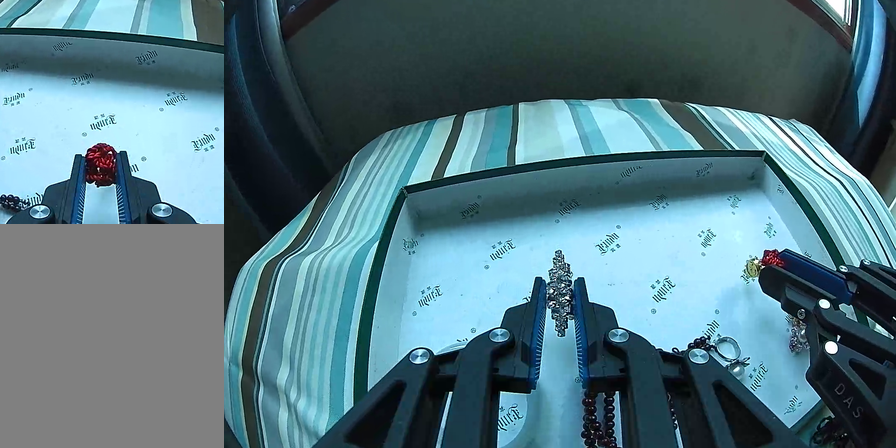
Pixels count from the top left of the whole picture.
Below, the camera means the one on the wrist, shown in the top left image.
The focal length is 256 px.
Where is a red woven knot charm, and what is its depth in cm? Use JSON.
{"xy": [101, 163], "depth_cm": 11.7}
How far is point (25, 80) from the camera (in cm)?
21.8
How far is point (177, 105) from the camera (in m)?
0.189
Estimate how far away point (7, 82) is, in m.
0.219
